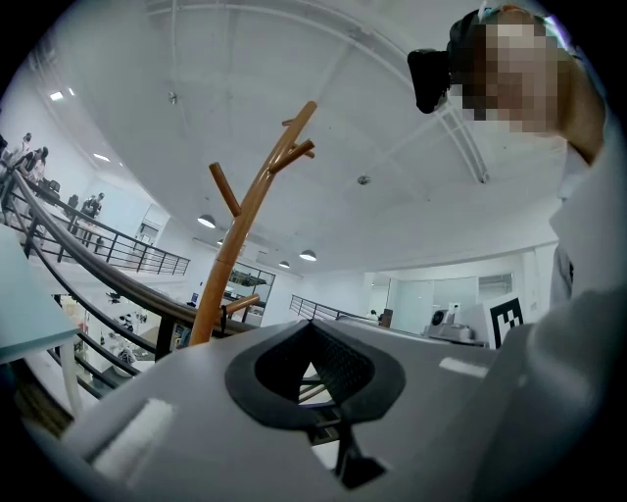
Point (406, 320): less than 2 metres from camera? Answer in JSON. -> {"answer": false}
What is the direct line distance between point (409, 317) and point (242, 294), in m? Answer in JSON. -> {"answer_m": 6.69}
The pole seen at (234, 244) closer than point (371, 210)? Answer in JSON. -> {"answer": true}
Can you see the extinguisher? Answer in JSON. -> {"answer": false}
